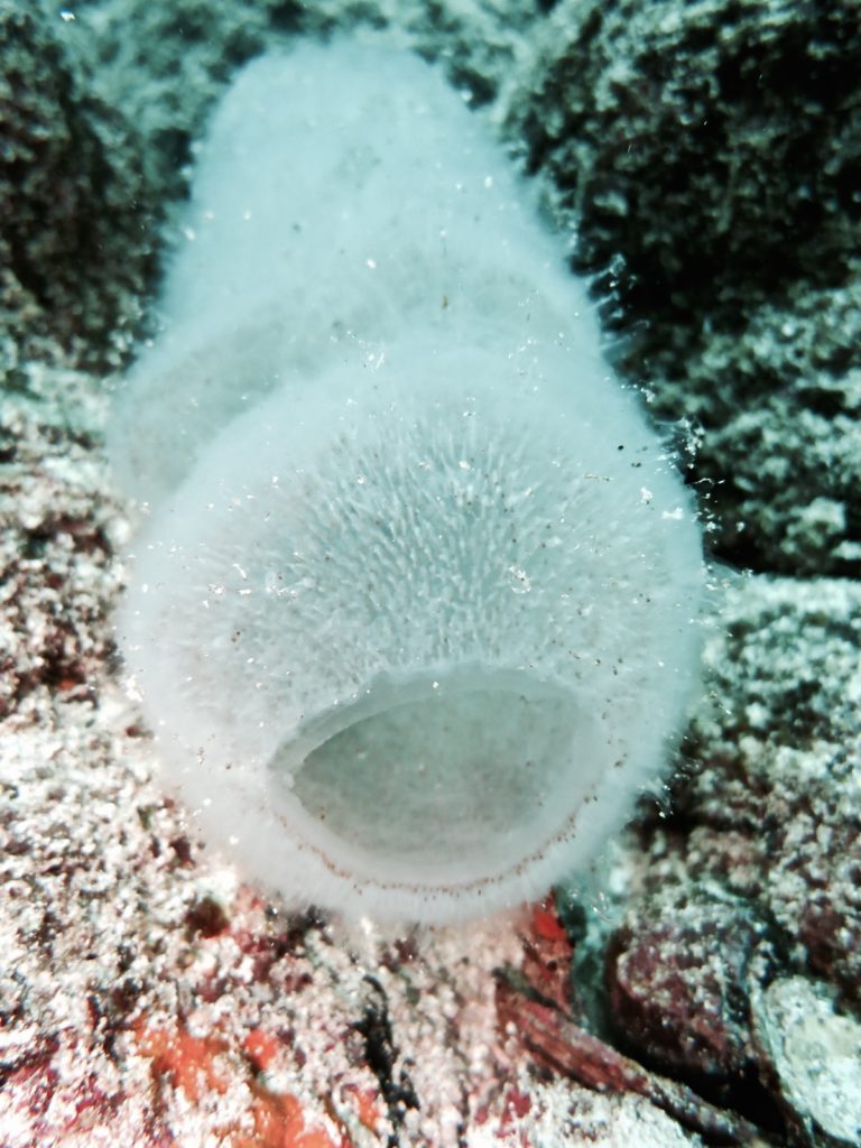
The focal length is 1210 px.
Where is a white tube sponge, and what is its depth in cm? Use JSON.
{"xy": [394, 514], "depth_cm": 9.7}
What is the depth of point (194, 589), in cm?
10.2
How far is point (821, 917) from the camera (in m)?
0.104
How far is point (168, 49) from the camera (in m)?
0.110
